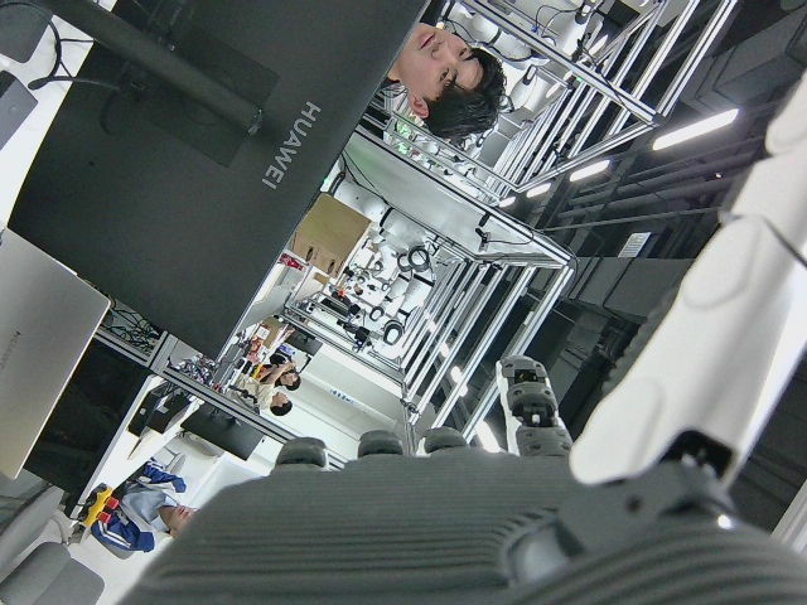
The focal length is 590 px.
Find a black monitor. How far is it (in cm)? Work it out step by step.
Pixel: (191, 164)
Edge pixels: (97, 50), (321, 181)
Apparent size = √((321 − 97)² + (181 − 50)²) = 259 px
True size ≈ 31.5 cm
Distance = focal length × true size ÷ apparent size = 590 × 31.5 ÷ 259 = 71.8 cm
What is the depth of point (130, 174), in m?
0.70
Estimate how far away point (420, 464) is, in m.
0.12
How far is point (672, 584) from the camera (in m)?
0.08
